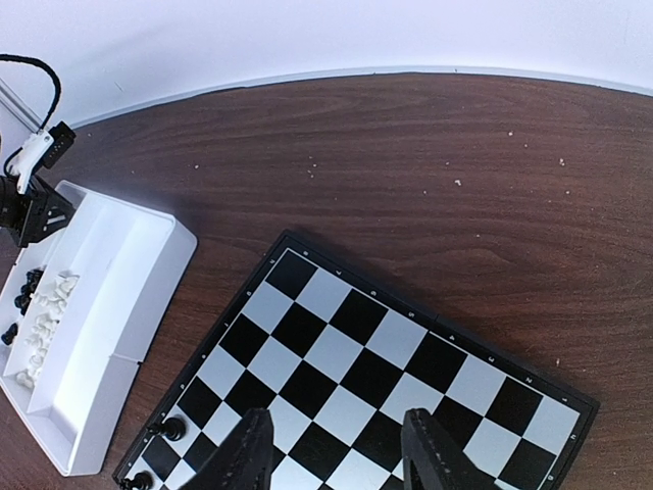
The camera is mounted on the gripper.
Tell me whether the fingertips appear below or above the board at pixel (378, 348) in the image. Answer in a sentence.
In the image, the fingertips are below the board at pixel (378, 348).
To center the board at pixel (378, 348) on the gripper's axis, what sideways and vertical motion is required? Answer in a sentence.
It's 1.2 inches to the right and 2.8 inches down.
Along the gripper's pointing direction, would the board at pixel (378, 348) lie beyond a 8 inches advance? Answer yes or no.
no
